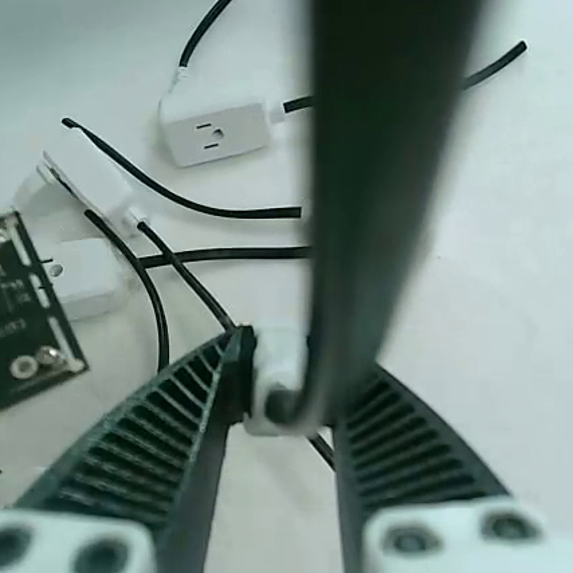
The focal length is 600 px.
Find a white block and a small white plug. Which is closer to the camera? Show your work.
White block: pixel (83, 266), depth ≈ 24.6 cm
Small white plug: pixel (271, 379), depth ≈ 11.9 cm
Depths: 11.9 < 24.6
Closer: small white plug
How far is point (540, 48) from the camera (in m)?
0.297
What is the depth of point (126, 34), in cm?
33.6
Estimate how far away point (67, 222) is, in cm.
28.2
